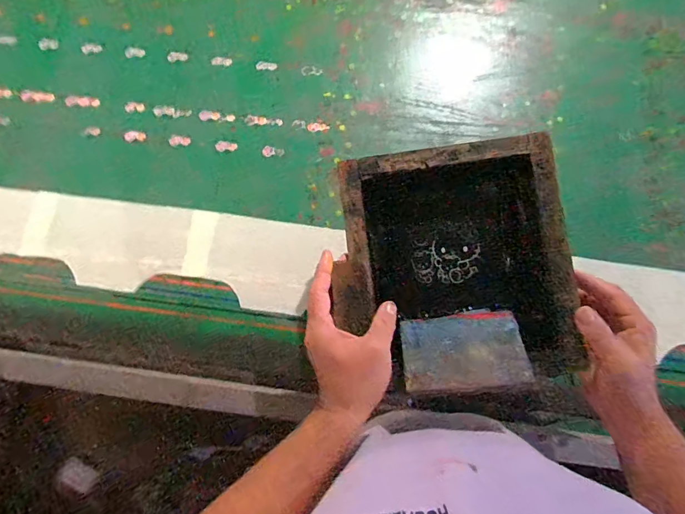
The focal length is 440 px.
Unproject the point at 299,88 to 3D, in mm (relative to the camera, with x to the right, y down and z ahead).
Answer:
(-70, -275, 726)

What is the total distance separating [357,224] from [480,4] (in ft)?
1.678

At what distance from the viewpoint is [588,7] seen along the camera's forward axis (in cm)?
75.7

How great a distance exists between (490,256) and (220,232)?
1.262 ft

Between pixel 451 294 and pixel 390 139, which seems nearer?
pixel 451 294

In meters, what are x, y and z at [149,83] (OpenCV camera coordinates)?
(-0.317, -0.284, 0.730)

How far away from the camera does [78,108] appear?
726mm

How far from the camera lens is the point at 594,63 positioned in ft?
2.411

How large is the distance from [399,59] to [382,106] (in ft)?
0.290

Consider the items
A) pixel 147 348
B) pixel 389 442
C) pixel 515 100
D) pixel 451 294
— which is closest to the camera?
pixel 389 442

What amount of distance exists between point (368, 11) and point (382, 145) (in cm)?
24.4

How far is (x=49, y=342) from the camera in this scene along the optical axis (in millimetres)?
633

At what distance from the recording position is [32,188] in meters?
0.692

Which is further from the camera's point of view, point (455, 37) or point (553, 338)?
point (455, 37)

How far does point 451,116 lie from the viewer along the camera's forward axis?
697 millimetres

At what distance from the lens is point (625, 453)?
433 mm

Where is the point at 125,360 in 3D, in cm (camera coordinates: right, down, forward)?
(-30.8, 14.7, 63.1)

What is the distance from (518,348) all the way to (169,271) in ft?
1.587

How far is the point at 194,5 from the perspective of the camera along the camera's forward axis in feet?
2.511

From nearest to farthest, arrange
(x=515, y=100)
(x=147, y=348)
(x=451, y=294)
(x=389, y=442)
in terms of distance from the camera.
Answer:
1. (x=389, y=442)
2. (x=451, y=294)
3. (x=147, y=348)
4. (x=515, y=100)

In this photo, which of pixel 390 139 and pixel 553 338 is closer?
pixel 553 338

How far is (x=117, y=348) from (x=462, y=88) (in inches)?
26.22

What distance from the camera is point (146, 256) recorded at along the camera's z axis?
0.659 m
